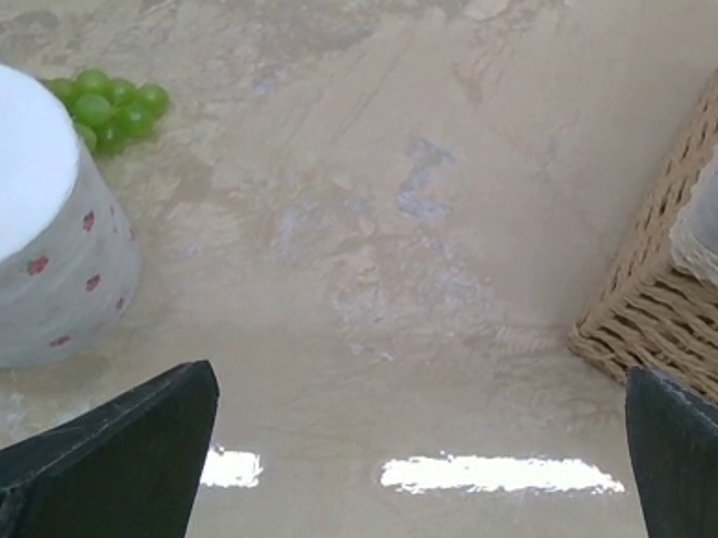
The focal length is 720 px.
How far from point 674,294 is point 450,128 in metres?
0.202

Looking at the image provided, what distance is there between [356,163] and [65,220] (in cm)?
18.5

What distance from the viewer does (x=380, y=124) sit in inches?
18.03

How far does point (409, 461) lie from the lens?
379 mm

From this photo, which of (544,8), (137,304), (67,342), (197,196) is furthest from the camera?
(544,8)

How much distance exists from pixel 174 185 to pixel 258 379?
0.127 metres

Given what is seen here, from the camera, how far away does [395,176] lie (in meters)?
0.444

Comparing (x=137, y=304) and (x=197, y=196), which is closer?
(x=137, y=304)

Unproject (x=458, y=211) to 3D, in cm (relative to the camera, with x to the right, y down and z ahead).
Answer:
(6.1, -3.5, 43.6)

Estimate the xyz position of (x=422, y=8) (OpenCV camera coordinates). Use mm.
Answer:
(45, -180, 495)

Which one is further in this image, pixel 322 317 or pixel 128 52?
pixel 128 52

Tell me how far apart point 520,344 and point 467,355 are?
0.032m

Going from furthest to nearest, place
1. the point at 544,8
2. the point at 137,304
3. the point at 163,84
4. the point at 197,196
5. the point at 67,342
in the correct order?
the point at 544,8 → the point at 163,84 → the point at 197,196 → the point at 137,304 → the point at 67,342

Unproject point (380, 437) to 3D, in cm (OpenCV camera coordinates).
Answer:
(1.2, 8.9, 38.3)

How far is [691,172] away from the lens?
0.336 meters

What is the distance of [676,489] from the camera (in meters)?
0.109

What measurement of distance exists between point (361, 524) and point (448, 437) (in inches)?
2.47

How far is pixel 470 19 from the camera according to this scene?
1.620 feet

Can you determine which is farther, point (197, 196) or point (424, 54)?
point (424, 54)

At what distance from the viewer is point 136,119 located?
432 millimetres

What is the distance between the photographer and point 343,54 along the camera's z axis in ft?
1.566

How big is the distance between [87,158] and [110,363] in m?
0.117

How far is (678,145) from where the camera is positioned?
0.405 metres
